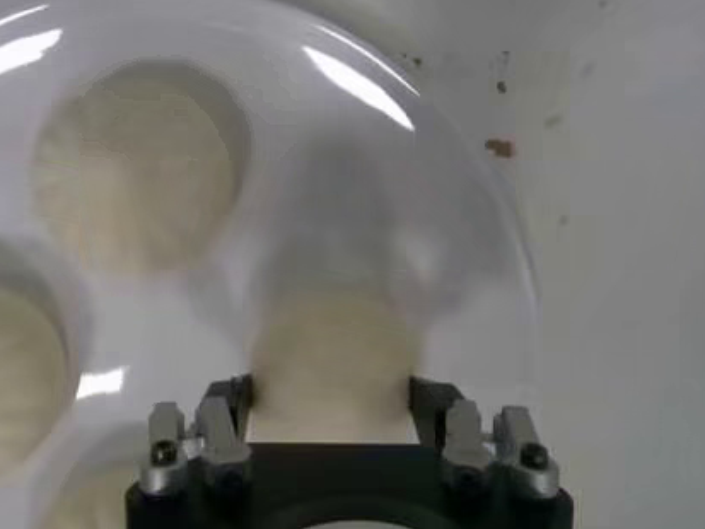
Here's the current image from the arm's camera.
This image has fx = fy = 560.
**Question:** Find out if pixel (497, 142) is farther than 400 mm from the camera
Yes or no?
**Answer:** no

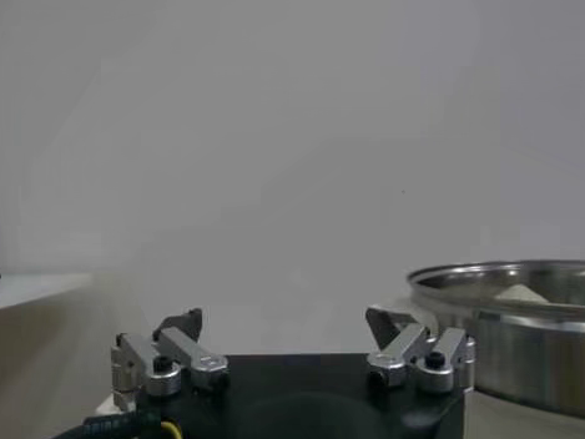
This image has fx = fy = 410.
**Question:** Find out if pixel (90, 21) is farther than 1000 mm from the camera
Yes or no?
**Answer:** no

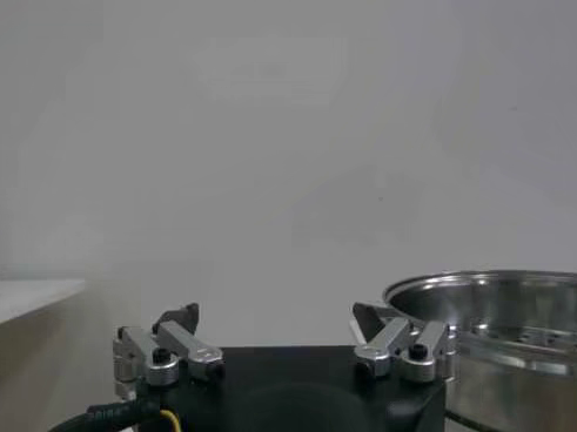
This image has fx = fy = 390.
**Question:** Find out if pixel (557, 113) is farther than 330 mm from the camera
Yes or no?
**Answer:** yes

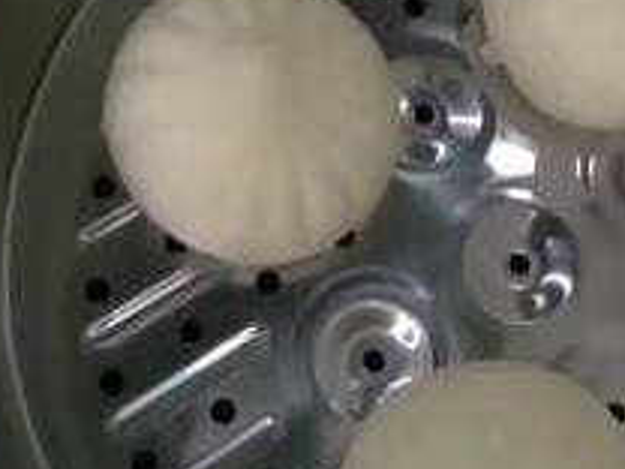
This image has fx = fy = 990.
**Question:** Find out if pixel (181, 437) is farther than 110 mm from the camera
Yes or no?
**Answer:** yes

